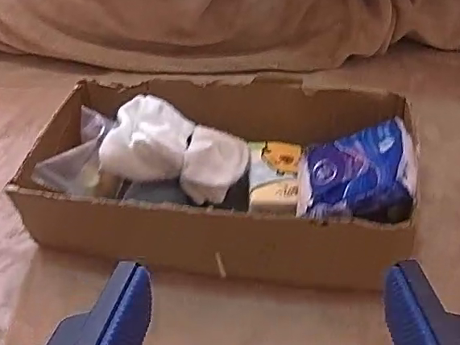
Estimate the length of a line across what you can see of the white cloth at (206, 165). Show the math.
Physical span ~ 3.8 cm
Edges: (184, 158), (240, 177)
Span in the image = sqrt((240 - 184)**2 + (177 - 158)**2) = 59 px
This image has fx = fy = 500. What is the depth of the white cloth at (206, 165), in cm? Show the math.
Distance = focal length * physical span / span in the image = 500 * 3.8 / 59 = 32.2 cm
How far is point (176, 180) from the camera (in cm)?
32.0
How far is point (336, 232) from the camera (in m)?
0.25
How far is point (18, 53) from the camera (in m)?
0.58
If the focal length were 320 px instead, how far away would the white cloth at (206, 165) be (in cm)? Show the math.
Distance = focal length * physical span / span in the image = 320 * 3.8 / 59 = 20.6 cm
